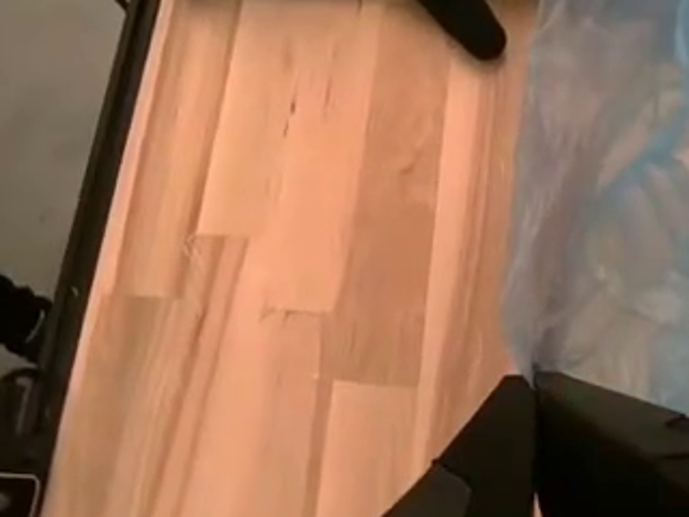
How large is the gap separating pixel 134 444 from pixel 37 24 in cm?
143.6

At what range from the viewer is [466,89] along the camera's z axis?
1.293ft

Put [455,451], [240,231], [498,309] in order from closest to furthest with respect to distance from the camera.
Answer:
[455,451], [498,309], [240,231]

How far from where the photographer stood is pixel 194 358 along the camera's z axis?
37.9 centimetres

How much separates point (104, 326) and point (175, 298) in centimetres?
4.0

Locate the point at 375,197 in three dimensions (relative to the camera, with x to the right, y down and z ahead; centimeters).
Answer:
(1.8, -3.3, 38.5)

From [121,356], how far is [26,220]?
1149mm

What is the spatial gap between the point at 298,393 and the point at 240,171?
13.1cm

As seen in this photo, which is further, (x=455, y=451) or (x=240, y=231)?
(x=240, y=231)

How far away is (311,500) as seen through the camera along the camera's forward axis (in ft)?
1.123

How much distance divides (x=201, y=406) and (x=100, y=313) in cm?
7.9

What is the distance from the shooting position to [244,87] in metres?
0.427

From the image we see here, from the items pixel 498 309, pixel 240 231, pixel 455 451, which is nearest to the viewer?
pixel 455 451

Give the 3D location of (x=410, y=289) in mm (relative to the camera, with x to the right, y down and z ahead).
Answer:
(35, 16, 364)

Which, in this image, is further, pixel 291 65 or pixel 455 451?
pixel 291 65

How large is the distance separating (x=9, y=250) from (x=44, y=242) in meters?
0.068

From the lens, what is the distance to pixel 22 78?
60.81 inches

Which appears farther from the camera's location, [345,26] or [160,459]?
[345,26]

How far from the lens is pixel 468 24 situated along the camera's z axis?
1.279 ft

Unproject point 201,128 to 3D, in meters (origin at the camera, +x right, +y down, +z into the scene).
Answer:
(-0.080, -0.075, 0.424)

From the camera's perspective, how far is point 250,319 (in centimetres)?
37.9

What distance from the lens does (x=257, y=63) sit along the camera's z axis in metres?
0.430

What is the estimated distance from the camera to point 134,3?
1.523 ft
